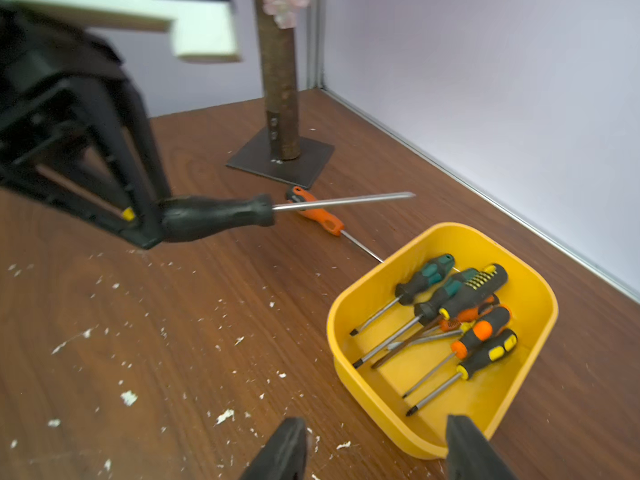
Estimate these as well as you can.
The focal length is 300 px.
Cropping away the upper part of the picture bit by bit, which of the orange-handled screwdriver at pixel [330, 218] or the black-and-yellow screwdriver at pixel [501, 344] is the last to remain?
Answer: the black-and-yellow screwdriver
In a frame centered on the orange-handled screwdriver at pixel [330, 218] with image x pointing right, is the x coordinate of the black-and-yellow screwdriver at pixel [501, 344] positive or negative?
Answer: positive
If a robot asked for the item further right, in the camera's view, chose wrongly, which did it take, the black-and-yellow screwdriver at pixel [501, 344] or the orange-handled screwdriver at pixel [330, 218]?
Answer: the orange-handled screwdriver
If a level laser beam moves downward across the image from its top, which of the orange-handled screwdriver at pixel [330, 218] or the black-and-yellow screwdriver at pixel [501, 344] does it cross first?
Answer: the orange-handled screwdriver
